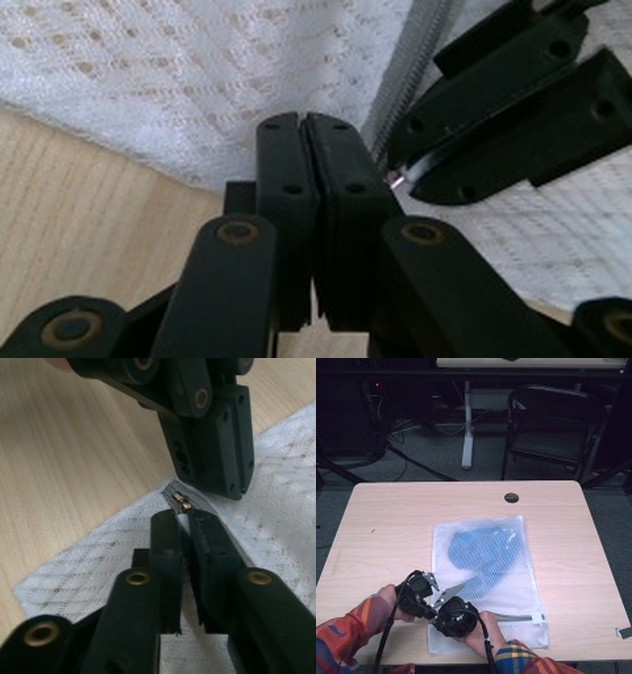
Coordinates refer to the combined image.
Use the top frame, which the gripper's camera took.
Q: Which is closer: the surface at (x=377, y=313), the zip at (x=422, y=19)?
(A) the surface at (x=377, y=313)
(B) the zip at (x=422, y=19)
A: A
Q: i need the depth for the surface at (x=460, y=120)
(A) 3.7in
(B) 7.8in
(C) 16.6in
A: A
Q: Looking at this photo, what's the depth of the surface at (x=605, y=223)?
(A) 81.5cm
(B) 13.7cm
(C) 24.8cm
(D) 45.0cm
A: B
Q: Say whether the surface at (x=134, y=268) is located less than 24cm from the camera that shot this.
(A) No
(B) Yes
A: B
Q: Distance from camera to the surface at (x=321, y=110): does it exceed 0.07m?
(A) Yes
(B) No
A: A
